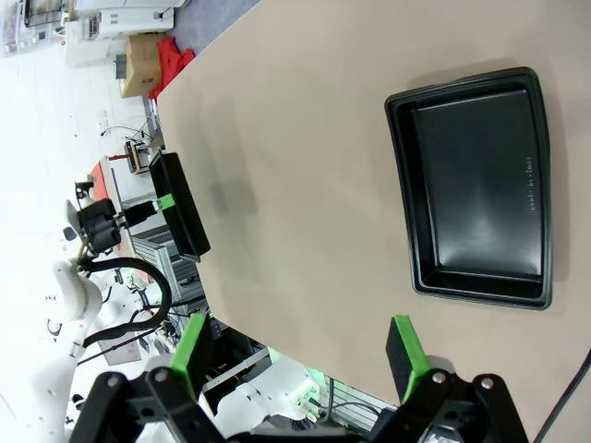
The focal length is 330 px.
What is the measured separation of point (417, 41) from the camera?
25.6 centimetres

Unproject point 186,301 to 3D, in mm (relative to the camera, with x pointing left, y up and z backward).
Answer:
(599, -388, -1714)

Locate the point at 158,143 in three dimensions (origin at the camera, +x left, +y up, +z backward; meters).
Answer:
(0.958, 0.608, -2.120)

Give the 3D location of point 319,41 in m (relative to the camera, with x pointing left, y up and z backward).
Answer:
(-0.028, 0.218, -0.336)

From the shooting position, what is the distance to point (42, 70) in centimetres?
226.2

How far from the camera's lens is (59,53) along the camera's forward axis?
92.17 inches

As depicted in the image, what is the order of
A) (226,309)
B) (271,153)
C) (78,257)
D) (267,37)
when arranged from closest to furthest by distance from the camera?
(267,37) → (271,153) → (78,257) → (226,309)

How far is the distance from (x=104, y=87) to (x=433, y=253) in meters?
3.498

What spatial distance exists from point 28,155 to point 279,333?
3120 millimetres

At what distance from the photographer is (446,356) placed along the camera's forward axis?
33.5cm

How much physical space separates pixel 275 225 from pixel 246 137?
0.146 meters

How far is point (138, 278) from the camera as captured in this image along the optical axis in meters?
2.264

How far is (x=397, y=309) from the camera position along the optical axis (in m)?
0.375

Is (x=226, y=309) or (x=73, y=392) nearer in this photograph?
(x=226, y=309)

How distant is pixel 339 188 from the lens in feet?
1.277

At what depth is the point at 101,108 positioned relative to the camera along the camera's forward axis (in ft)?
8.958

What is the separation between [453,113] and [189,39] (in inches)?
99.54

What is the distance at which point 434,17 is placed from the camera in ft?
0.767

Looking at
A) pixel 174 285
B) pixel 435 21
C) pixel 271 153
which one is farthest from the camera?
pixel 174 285

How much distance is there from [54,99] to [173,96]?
2874 millimetres

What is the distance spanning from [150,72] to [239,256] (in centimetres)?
248.3

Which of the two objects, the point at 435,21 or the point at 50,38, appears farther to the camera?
the point at 50,38

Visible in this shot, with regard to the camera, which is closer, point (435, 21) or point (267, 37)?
point (435, 21)
